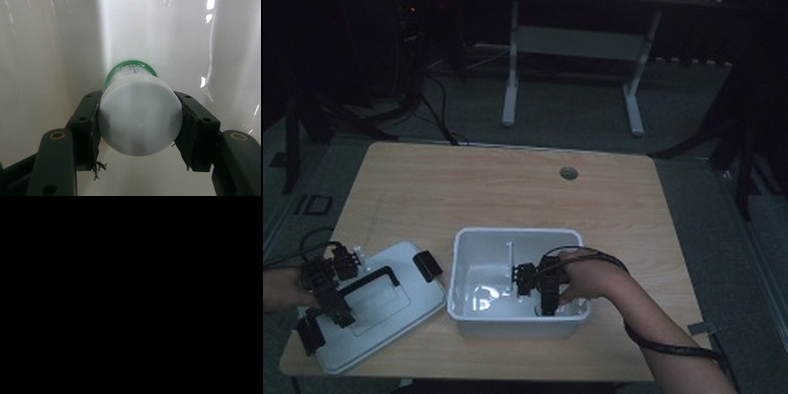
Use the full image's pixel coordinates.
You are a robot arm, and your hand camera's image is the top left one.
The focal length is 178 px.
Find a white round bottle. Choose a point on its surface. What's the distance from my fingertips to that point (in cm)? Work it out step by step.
Where the fingertips would meet: at (132, 108), depth ≈ 11.2 cm
White round bottle: at (138, 120), depth ≈ 8.2 cm
Forward = object depth - fingertip depth = 8.2 - 11.2 = -3.0 cm
Right of the fingertips ≈ 0.0 cm
Down from the fingertips ≈ 0.4 cm
Straight-line distance = √(forward² + right² + down²) = √((-3.0)² + 0.0² + 0.4²) = 3.0 cm
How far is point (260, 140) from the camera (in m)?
0.155
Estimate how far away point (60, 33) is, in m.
0.125
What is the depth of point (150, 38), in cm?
12.5
